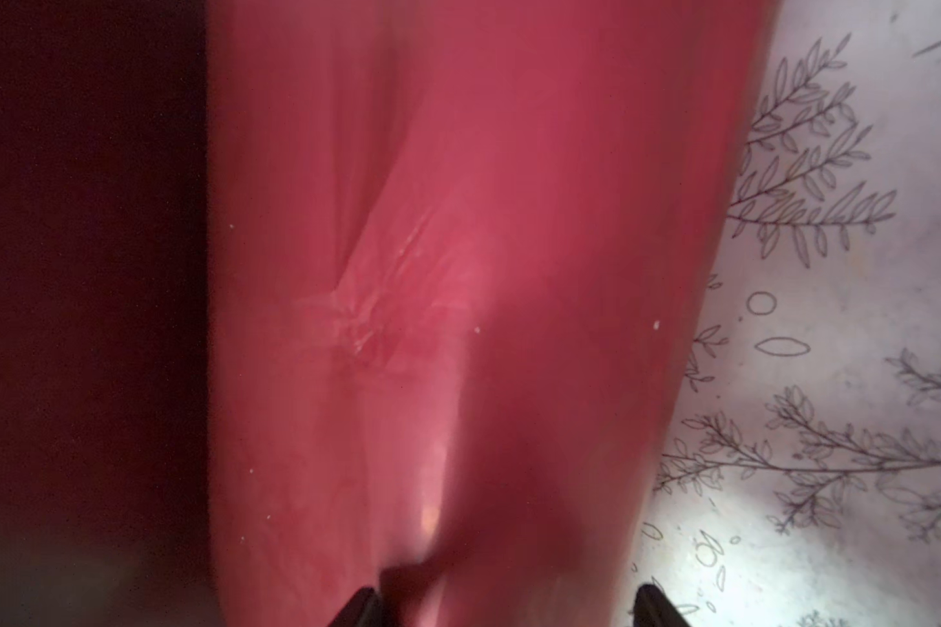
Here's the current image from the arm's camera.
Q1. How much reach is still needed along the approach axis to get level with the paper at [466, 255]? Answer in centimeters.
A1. 0.5

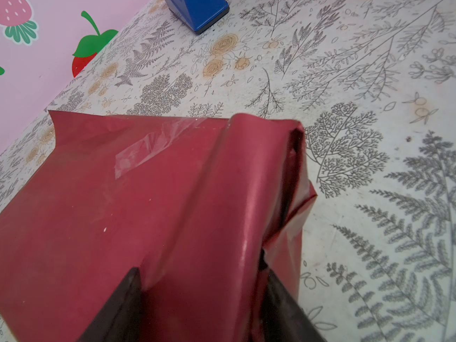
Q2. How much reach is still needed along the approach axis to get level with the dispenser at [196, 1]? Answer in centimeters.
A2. 31.7

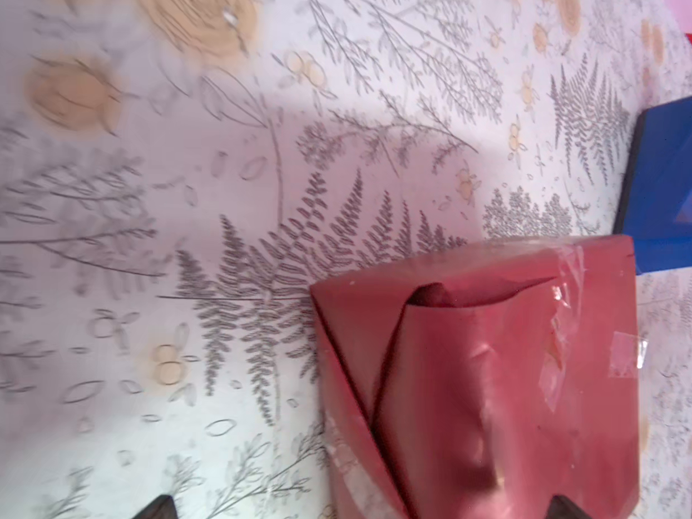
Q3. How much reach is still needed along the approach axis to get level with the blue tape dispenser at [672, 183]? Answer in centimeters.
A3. 28.0

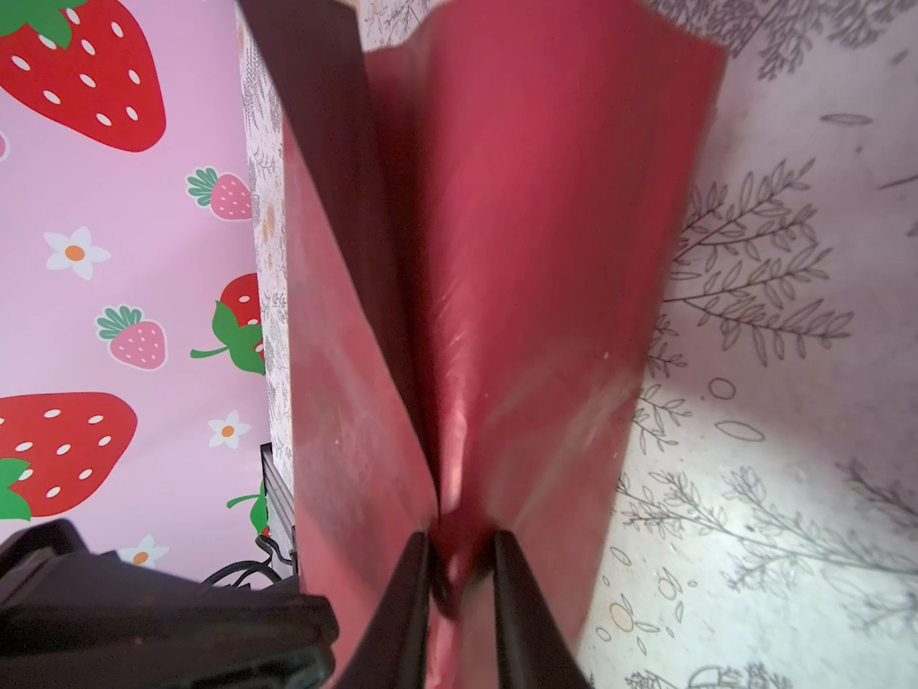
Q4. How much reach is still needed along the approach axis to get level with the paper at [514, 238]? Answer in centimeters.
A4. 1.3

